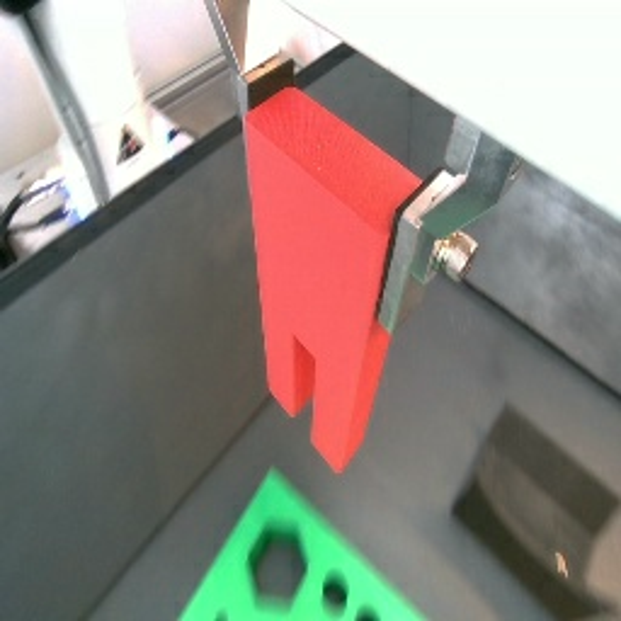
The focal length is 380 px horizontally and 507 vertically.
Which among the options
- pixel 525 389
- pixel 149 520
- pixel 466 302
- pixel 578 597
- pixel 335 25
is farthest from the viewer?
pixel 466 302

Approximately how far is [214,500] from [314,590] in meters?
0.134

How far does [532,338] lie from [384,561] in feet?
0.982

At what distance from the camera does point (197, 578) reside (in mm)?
364

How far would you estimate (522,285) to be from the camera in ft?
1.624

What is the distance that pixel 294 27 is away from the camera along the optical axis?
2.839 ft

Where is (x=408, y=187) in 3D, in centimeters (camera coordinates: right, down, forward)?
(3.5, -3.1, 12.6)

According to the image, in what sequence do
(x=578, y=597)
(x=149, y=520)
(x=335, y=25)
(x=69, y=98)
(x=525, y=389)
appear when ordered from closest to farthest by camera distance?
(x=335, y=25) < (x=578, y=597) < (x=149, y=520) < (x=69, y=98) < (x=525, y=389)

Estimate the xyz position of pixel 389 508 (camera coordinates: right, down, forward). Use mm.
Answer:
(90, 153, 395)

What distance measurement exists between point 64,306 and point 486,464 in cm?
43.7

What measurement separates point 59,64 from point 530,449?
595 mm

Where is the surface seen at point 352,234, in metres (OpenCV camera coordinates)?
(0.017, -0.020, 0.129)

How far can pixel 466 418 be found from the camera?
442 mm

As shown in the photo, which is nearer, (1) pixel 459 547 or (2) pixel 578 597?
(2) pixel 578 597

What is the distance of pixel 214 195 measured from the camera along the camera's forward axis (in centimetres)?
40.8

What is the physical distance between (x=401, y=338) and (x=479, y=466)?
0.146 metres

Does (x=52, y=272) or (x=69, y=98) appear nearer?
(x=52, y=272)

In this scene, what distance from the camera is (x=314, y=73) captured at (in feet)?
1.606

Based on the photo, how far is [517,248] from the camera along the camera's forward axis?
19.60 inches

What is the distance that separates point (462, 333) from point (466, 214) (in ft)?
1.418

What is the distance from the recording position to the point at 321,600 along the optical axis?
1.022 ft

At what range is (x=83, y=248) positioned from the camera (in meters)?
0.343
